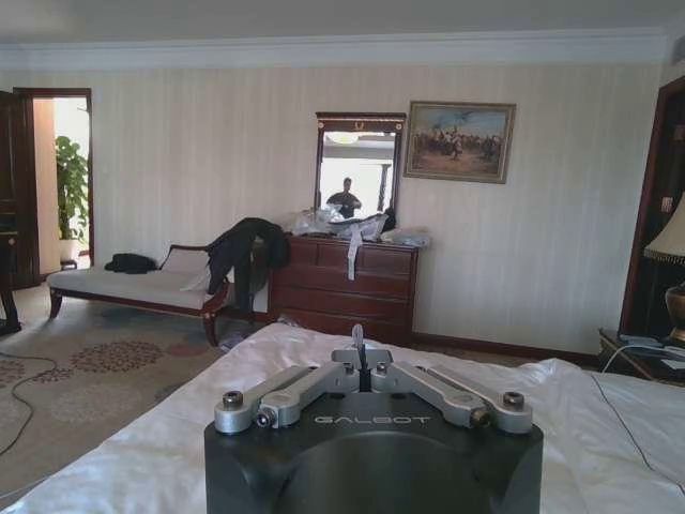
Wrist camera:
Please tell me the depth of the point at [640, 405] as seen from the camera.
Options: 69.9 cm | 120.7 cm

120.7 cm

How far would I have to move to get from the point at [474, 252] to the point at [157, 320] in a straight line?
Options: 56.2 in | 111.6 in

111.6 in

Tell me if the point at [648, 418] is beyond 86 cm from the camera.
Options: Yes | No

Yes

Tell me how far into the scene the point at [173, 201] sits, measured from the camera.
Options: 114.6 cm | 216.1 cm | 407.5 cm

407.5 cm

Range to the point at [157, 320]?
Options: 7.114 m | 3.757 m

3.757 m

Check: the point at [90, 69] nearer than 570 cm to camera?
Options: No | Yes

Yes

